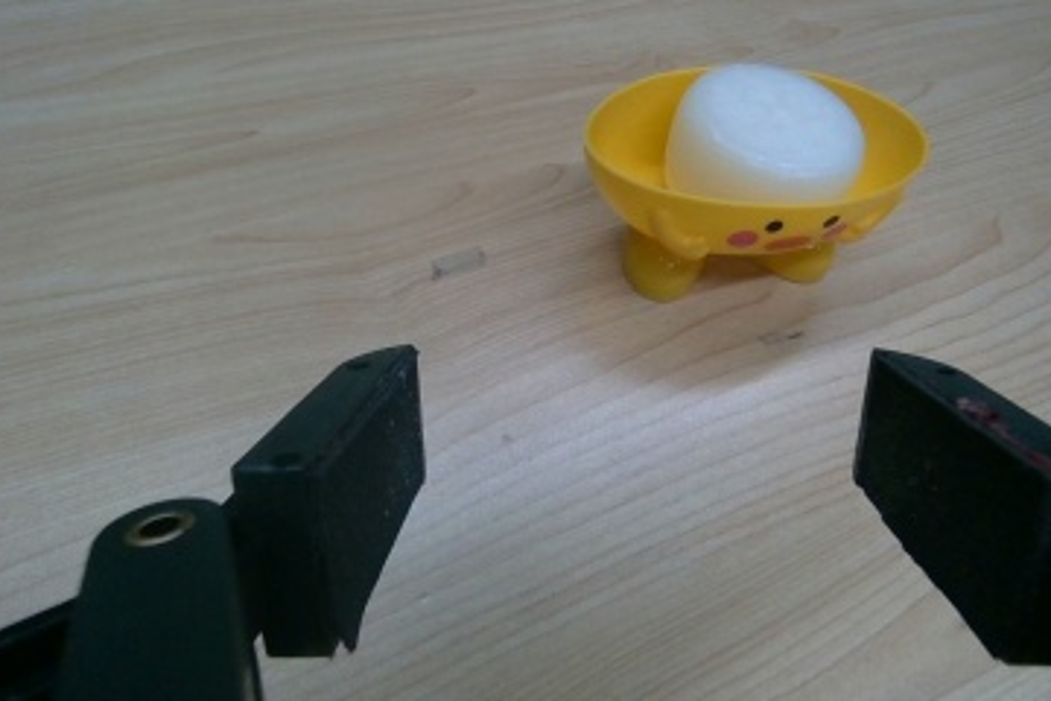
Would the test x > width / 2 evaluate to true for the white ball? -> Yes.
To move the white ball toward the frame edge it is already nearest, should the wrist yaw right or left? -> Left.
